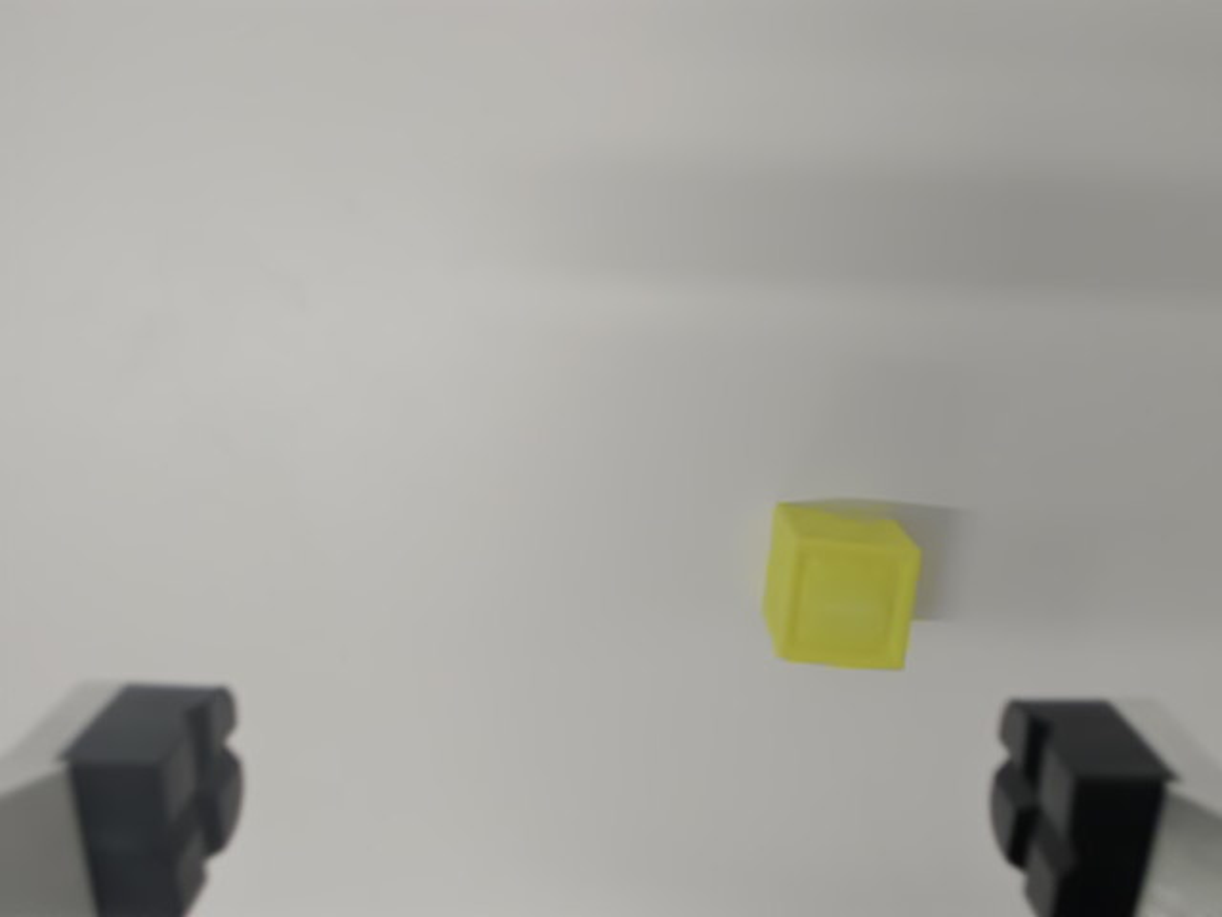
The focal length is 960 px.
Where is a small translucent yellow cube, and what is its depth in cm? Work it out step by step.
Position in the image: (842, 587)
Endpoints: (830, 665), (850, 511)
Span in the image = √((850 − 830)² + (665 − 511)²) = 155 px
True span ≈ 7.1 cm
Distance from the camera = focal length × true span ÷ span in the image = 960 × 7.1 ÷ 155 = 44.0 cm
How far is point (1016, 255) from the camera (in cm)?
42.3
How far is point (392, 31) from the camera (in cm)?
40.8
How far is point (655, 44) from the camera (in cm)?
40.6
